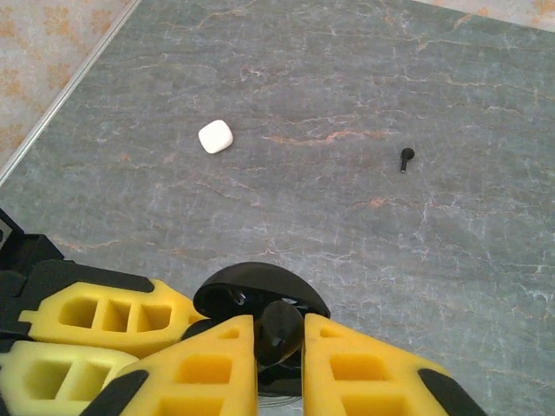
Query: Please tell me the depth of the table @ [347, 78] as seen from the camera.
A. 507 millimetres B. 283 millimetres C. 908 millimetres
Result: A
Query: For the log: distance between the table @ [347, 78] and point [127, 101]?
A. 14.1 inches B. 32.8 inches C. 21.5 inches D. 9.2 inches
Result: A
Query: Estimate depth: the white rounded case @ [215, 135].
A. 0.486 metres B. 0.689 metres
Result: A
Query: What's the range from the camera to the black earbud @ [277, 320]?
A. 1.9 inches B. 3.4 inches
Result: B
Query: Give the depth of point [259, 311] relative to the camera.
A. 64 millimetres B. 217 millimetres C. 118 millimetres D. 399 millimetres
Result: C
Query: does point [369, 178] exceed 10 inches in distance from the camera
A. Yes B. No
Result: A
